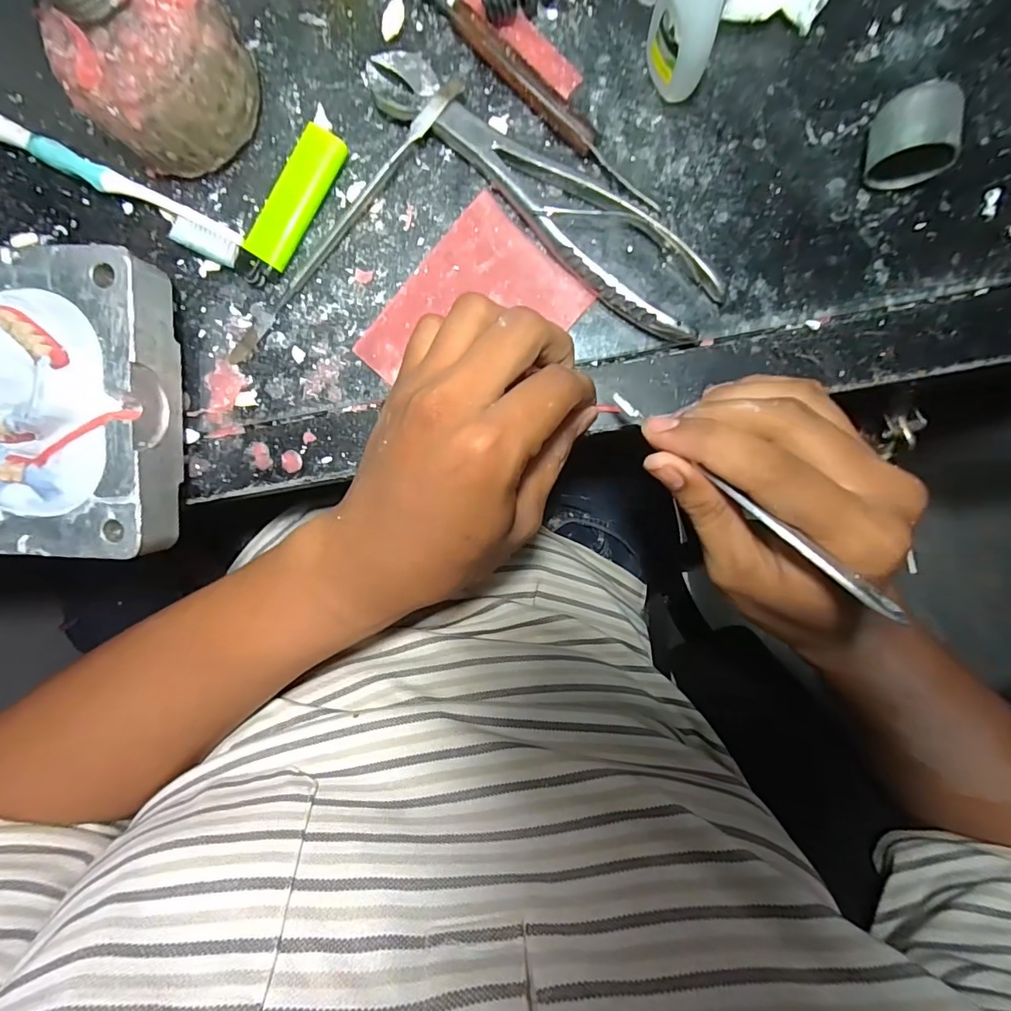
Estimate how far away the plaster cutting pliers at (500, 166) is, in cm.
22.6
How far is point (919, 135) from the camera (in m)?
0.192
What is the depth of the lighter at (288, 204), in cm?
23.4
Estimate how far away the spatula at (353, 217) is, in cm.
23.3
